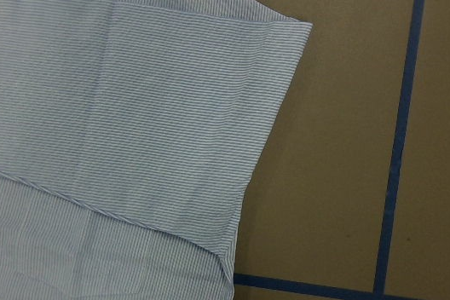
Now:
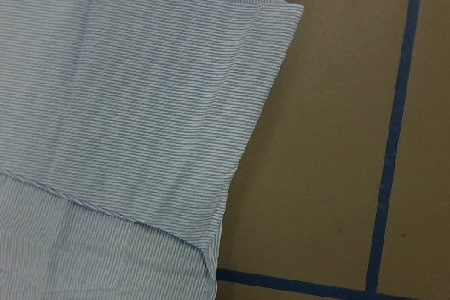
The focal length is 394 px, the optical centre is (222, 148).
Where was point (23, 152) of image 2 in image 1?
[49, 166]
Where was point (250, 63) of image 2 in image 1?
[262, 78]
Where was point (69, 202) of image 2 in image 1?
[92, 212]
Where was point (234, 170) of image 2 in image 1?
[248, 180]
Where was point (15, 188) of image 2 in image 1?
[42, 200]
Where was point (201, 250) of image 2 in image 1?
[218, 256]
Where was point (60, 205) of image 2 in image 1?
[84, 215]
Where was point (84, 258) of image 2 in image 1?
[108, 265]
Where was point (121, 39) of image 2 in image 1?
[139, 57]
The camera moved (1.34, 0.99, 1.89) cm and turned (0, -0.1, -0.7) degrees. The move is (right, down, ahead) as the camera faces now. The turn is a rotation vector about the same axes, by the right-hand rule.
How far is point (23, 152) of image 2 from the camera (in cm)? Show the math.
Same point in image 1: (49, 166)
Lens distortion: small
Corrected for the turn = (49, 166) rotated by (0, 0.1, 0.7) degrees = (50, 164)
Disparity in x = 50 - 23 = 27 px
Pixels from centre = 50 - 222 = -172 px
Depth = (focal length * move right - pixels from centre * move ahead) / disparity = (394 * 1.34 - (-172) * 1.89) / 27 = (527.96 - (-325.08)) / 27 = 853.04 / 27 = 31.6 cm
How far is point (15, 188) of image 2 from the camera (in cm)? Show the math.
Same point in image 1: (42, 200)
Lens distortion: small
Corrected for the turn = (42, 200) rotated by (0, 0.1, 0.7) degrees = (42, 198)
Disparity in x = 42 - 15 = 27 px
Pixels from centre = 42 - 222 = -180 px
Depth = (focal length * move right - pixels from centre * move ahead) / disparity = (394 * 1.34 - (-180) * 1.89) / 27 = (527.96 - (-340.2)) / 27 = 868.16 / 27 = 32.2 cm
